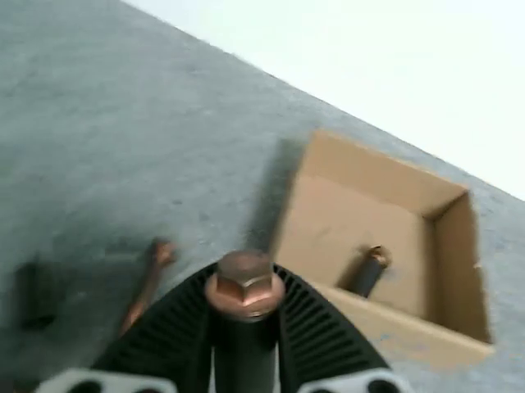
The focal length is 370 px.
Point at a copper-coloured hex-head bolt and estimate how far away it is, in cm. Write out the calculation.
Pixel: (244, 288)
Opposite edges: (207, 284), (283, 284)
Apparent span = 283 - 207 = 76 px
Actual span ≈ 2.2 cm
Depth = focal length × actual span / apparent span = 370 × 2.2 / 76 = 10.7 cm
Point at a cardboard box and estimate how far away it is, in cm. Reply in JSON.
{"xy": [356, 200], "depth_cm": 35.0}
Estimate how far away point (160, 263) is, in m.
0.249
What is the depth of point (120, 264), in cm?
25.0
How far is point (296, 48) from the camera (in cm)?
41.5
